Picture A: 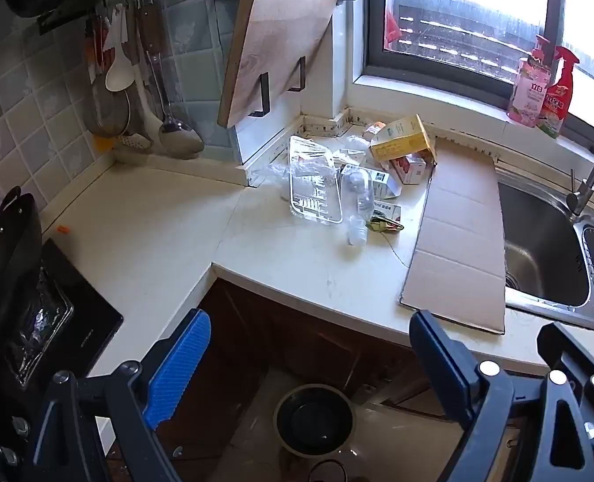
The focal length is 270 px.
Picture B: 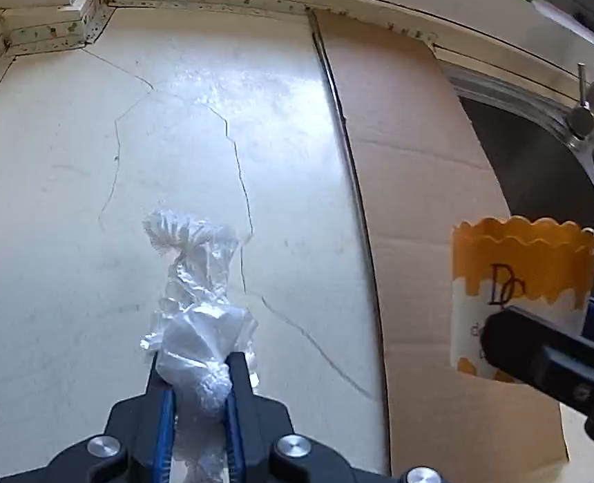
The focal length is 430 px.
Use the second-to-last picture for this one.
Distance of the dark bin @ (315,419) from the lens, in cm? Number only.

85.4

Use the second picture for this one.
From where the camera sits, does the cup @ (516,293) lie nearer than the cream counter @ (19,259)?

Yes

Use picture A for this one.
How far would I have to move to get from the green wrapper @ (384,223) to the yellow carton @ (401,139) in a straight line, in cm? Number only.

20.0

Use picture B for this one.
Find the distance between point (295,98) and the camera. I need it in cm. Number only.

38.6

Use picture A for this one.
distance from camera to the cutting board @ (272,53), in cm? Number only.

36.2

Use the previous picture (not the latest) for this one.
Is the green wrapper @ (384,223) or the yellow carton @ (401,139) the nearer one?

green wrapper

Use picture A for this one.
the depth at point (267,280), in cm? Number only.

38.9

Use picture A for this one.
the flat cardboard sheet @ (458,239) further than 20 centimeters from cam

Yes

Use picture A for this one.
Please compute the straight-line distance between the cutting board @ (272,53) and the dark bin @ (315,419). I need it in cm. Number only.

108.9

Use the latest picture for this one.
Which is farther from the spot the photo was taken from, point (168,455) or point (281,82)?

point (281,82)

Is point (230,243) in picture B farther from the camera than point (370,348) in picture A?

No

